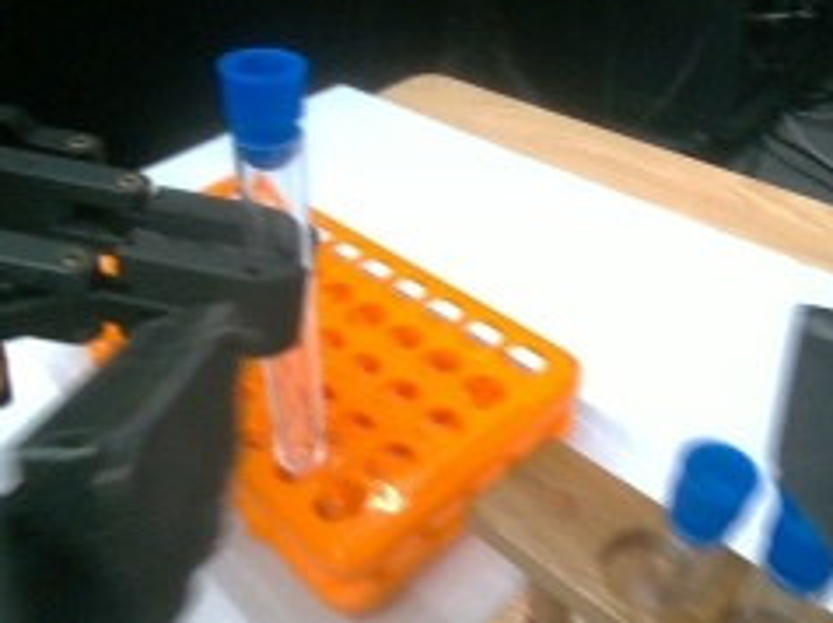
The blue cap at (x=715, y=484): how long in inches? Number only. 0.8
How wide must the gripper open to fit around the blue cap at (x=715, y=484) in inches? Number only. 0.5
